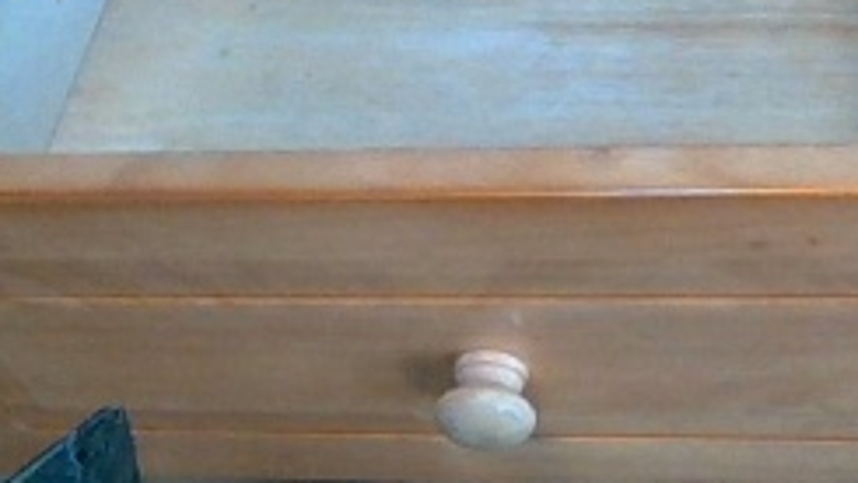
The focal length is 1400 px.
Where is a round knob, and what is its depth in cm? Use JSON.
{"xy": [481, 414], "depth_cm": 33.6}
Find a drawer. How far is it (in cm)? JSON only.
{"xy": [705, 64], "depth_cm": 46.0}
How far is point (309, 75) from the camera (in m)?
0.480
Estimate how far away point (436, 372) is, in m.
0.358
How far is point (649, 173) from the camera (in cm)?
29.5
